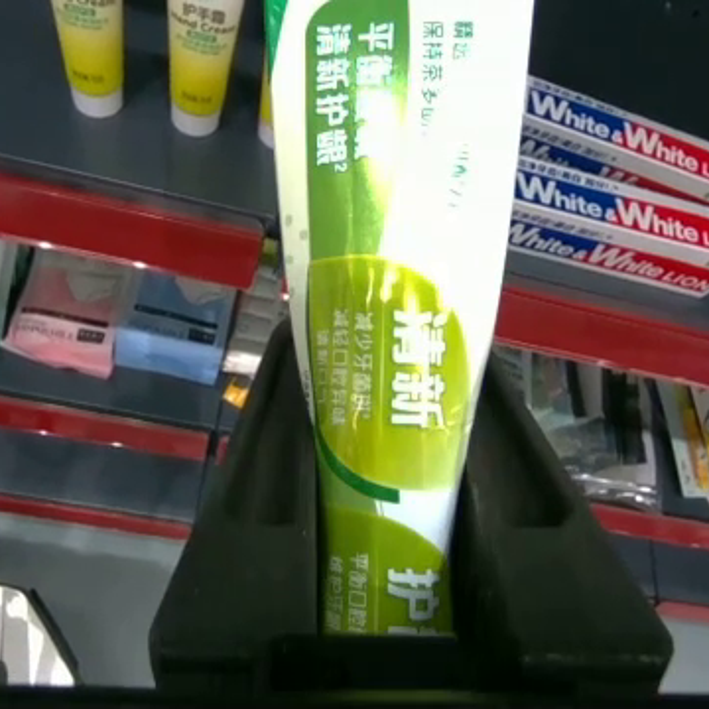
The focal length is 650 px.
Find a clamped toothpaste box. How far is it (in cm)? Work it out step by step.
Position in the image: (589, 223)
Edge pixels: (620, 277), (643, 189)
Size in pixels = √((643 − 620)² + (277 − 189)²) = 91 px
Physical size ≈ 5.3 cm
Distance from the camera = focal length × physical size / size in pixels = 650 × 5.3 / 91 = 37.9 cm
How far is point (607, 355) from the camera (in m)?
0.420
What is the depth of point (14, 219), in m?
0.359
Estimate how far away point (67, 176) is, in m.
0.349
